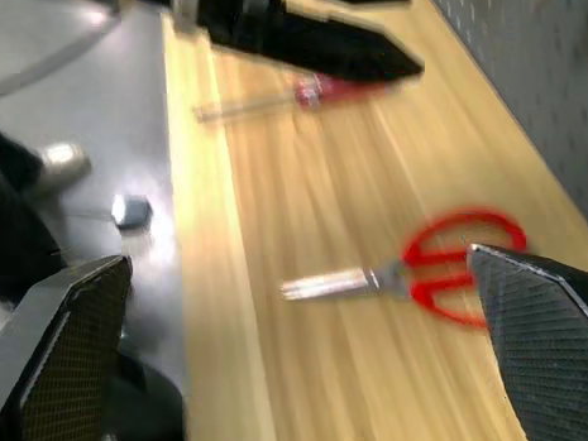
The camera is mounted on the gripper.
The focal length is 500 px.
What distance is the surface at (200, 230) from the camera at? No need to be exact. Roughly 39 cm.
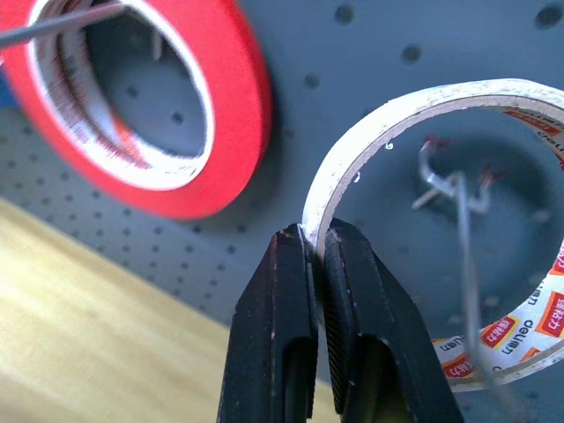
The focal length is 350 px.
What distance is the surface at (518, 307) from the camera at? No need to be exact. Roughly 13 cm.
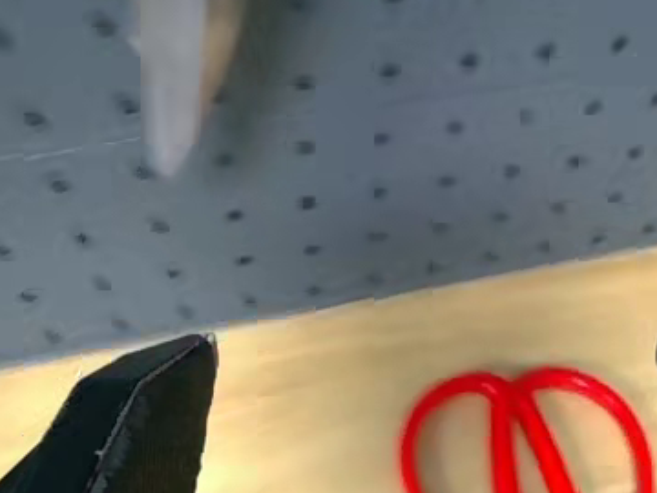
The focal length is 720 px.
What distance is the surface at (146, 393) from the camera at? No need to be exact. Roughly 8 cm.
